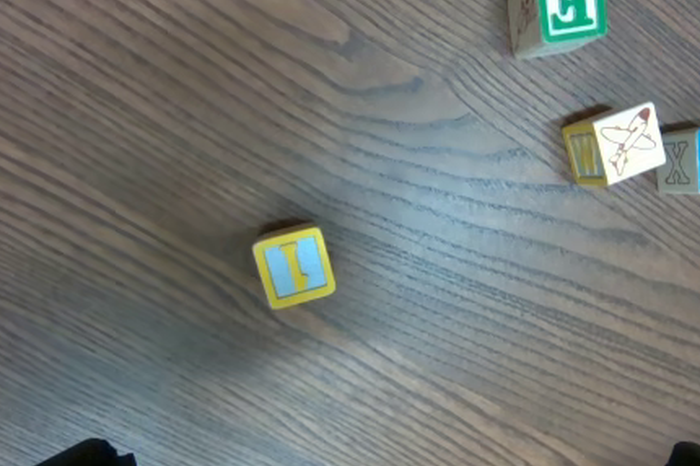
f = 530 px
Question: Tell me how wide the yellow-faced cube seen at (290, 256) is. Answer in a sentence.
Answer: Measured across, the yellow-faced cube seen at (290, 256) comes to 1.2 in.

